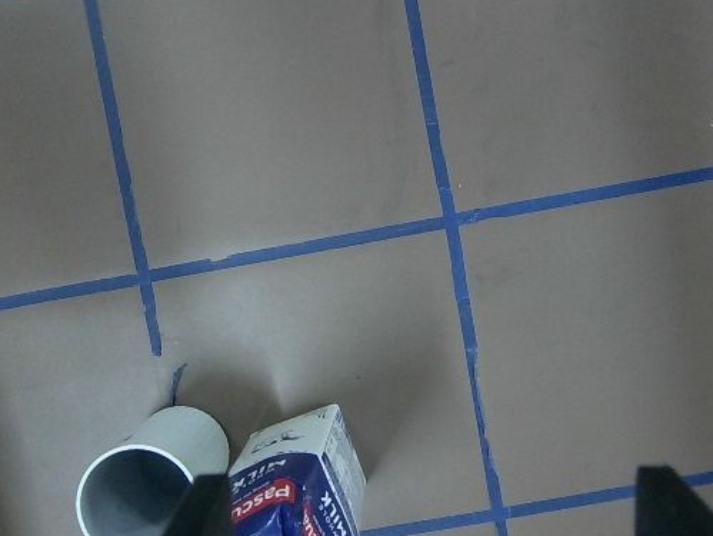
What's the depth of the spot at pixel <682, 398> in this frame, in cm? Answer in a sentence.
The camera is 51.7 cm from the spot at pixel <682, 398>.

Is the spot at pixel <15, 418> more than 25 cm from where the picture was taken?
yes

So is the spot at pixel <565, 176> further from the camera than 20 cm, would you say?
yes

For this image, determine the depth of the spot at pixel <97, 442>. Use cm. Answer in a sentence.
I'd estimate 54.4 cm.

